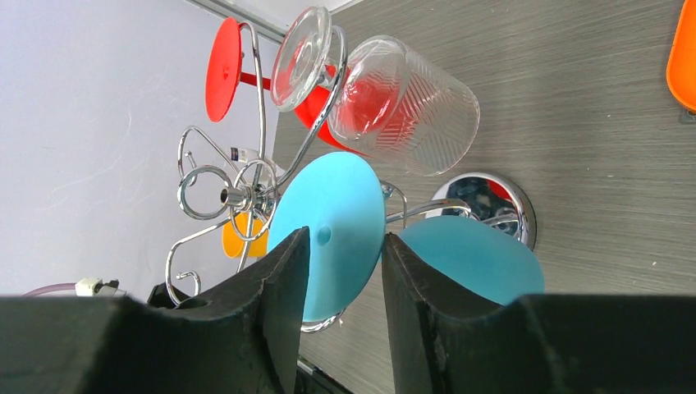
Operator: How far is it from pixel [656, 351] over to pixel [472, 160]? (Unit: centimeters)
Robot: Roughly 47.2 centimeters.
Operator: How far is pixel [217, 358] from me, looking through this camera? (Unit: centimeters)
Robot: Roughly 5.4 centimeters.
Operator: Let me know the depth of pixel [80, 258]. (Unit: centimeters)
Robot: Roughly 68.6 centimeters.
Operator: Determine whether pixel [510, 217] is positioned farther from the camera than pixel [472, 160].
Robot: Nope.
